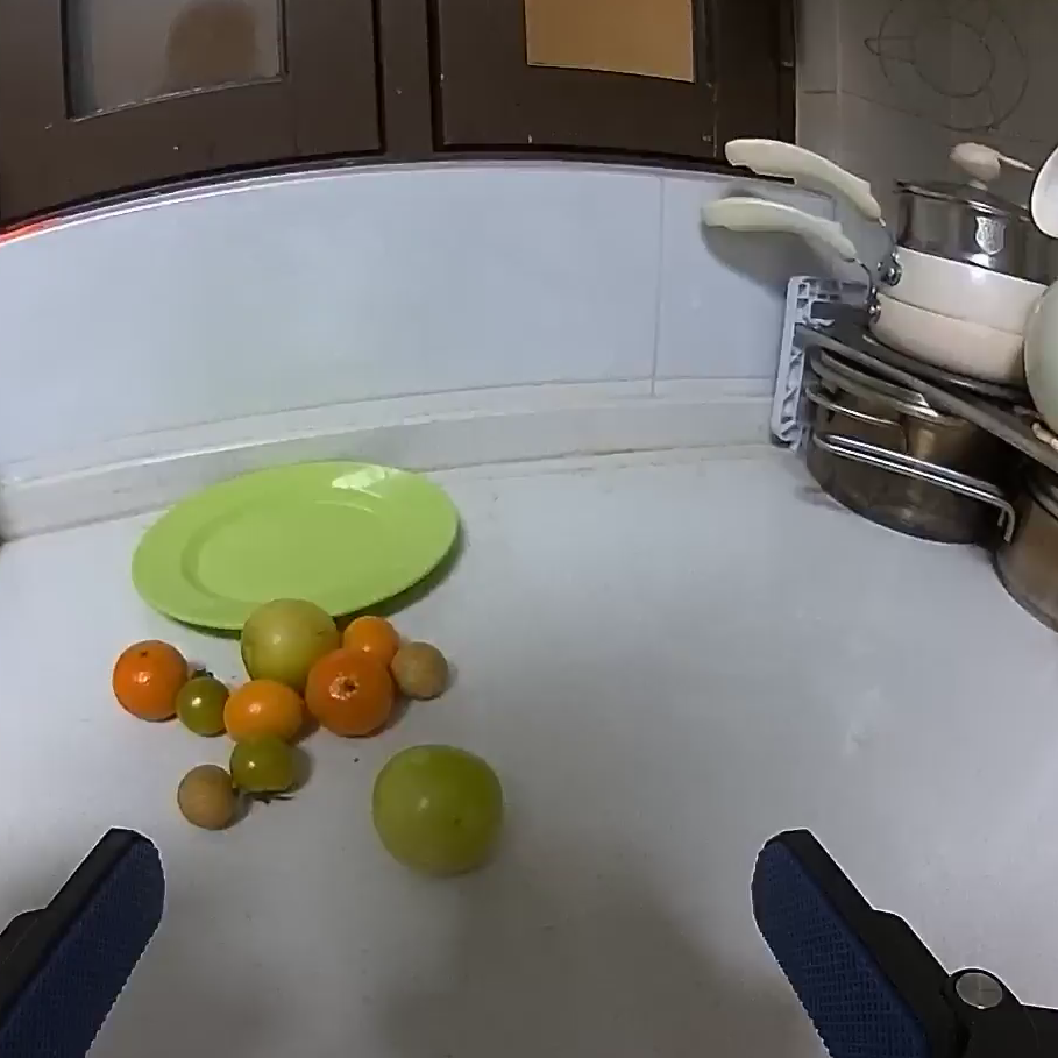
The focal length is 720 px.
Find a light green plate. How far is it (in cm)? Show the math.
Location: (341, 537)
Edge pixels: (133, 565), (458, 520)
Apparent span = √((458 - 133)² + (565 - 520)²) = 328 px
Actual span ≈ 21.8 cm
Distance from the camera = focal length × actual span / apparent span = 720 × 21.8 / 328 = 47.9 cm
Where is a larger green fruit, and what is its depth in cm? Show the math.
Location: (438, 804)
Edge pixels: (373, 810), (502, 810)
Apparent span = 502 - 373 = 129 px
Actual span ≈ 4.7 cm
Distance from the camera = focal length × actual span / apparent span = 720 × 4.7 / 129 = 26.2 cm
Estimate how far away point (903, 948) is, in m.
0.07
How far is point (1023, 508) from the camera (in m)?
0.39
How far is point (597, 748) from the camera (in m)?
0.32
